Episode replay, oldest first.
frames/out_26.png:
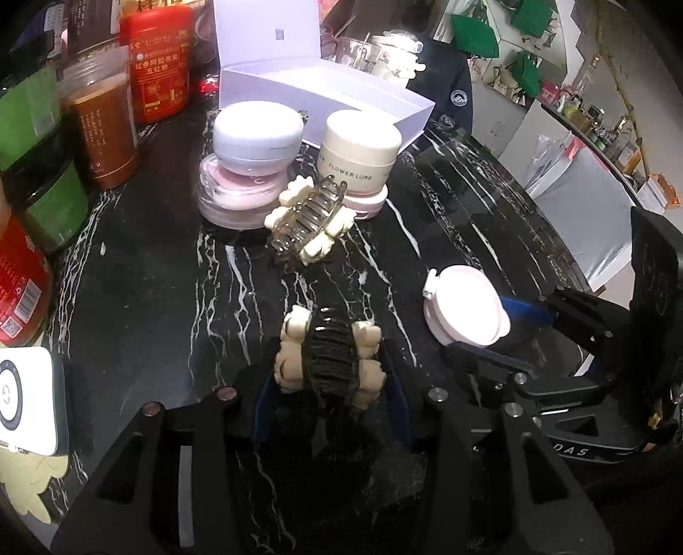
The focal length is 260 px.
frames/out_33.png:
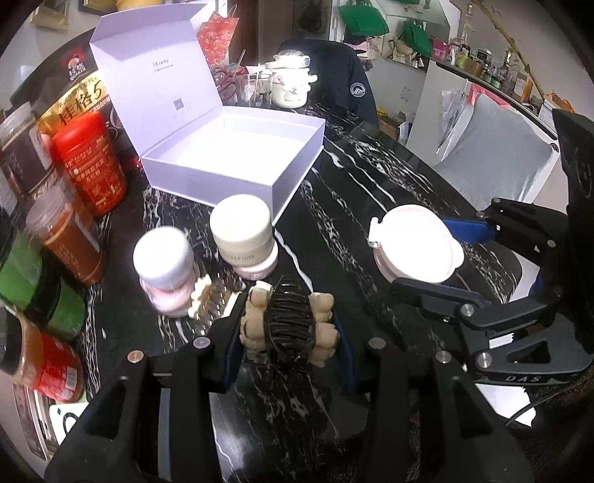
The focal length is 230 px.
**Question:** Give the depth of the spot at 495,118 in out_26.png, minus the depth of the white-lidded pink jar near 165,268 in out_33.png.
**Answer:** 1.570 m

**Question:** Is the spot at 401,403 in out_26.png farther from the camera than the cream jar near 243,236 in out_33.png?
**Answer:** no

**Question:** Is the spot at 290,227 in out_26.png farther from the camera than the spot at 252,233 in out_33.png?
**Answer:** no

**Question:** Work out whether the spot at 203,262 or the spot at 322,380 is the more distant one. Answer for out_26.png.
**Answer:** the spot at 203,262

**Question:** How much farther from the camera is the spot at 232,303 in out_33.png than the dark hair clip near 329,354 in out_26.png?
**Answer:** 0.074 m

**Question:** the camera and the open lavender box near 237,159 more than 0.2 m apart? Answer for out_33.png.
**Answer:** yes

